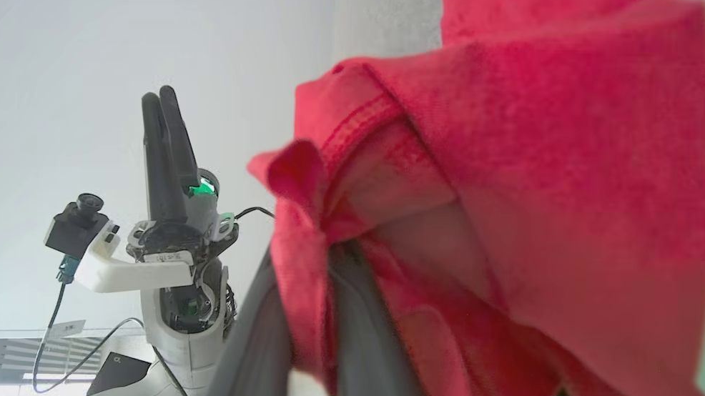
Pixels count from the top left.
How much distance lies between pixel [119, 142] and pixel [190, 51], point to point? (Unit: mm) Best guess: 241 millimetres.
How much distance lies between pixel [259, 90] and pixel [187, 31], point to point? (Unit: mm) Best guess: 171 millimetres.
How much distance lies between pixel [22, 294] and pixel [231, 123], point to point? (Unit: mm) Best guess: 655 millimetres.
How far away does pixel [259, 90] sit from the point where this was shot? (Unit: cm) 67.7 centimetres from the camera.
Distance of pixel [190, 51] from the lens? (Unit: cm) It's roughly 63.0 centimetres from the lens.
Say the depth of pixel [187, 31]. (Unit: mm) I'd say 618 millimetres.
